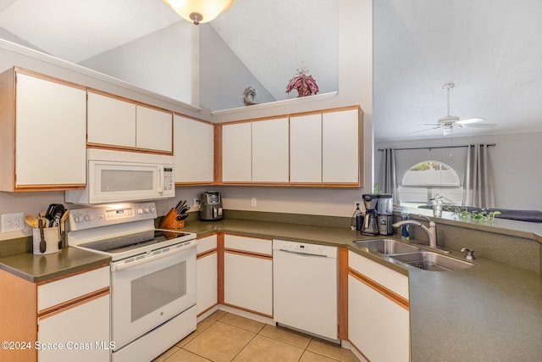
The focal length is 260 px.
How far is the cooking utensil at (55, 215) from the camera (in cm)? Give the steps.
Edge pixels: (61, 203), (49, 227)
Physical span ≈ 17.9 cm
Span in pixels = √((61 - 49)² + (227 - 203)²) = 27 px
Distance from the camera = focal length · physical span / span in pixels = 260 · 17.9 / 27 = 172.4 cm
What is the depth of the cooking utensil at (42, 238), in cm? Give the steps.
Edge pixels: (41, 218), (43, 253)
Physical span ≈ 22.5 cm
Span in pixels = √((43 - 41)² + (253 - 218)²) = 35 px
Distance from the camera = focal length · physical span / span in pixels = 260 · 22.5 / 35 = 167.1 cm
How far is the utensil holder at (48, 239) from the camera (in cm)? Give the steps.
Edge pixels: (46, 227), (46, 254)
Physical span ≈ 17.9 cm
Span in pixels = 254 - 227 = 27 px
Distance from the camera = focal length · physical span / span in pixels = 260 · 17.9 / 27 = 172.4 cm
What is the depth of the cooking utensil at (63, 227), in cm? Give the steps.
Edge pixels: (65, 209), (60, 249)
Physical span ≈ 28.7 cm
Span in pixels = √((65 - 60)² + (249 - 209)²) = 40 px
Distance from the camera = focal length · physical span / span in pixels = 260 · 28.7 / 40 = 186.6 cm
